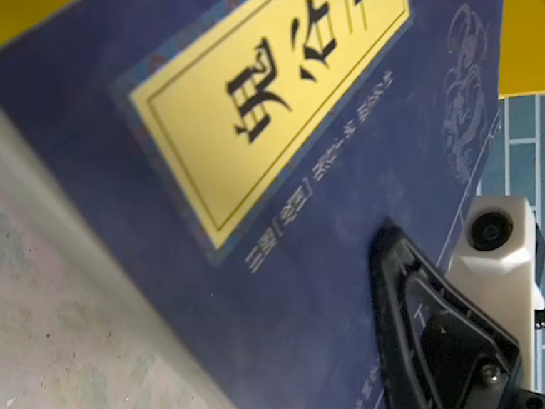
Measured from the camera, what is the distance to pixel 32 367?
329 millimetres

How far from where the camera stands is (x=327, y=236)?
116 mm

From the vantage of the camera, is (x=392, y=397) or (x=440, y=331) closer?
(x=392, y=397)

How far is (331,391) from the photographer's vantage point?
4.76 inches

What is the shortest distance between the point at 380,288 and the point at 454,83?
0.082 meters

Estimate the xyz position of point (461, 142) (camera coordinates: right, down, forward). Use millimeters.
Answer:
(73, -21, 181)

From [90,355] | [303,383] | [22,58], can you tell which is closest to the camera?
[22,58]

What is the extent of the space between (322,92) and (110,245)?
0.058 meters

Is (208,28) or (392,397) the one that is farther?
(392,397)

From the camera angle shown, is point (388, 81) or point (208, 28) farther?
point (388, 81)

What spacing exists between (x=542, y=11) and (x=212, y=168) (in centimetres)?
42.5

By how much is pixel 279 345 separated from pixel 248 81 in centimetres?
5.1

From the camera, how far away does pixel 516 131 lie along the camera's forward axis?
68.2 cm

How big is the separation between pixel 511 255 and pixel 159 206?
165 millimetres

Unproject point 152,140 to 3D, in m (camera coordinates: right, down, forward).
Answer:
(-0.018, -0.008, 0.074)

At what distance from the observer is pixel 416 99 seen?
0.491 ft

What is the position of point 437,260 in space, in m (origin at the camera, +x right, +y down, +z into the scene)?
(0.062, 0.021, 0.174)

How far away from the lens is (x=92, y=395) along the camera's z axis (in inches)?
14.82

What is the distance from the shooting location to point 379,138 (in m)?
0.134

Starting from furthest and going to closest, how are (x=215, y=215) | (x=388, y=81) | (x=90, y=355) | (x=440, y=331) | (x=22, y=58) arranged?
1. (x=90, y=355)
2. (x=440, y=331)
3. (x=388, y=81)
4. (x=215, y=215)
5. (x=22, y=58)

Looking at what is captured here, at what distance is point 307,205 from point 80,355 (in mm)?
317

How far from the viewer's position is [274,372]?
101mm

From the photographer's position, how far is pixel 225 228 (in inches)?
3.44
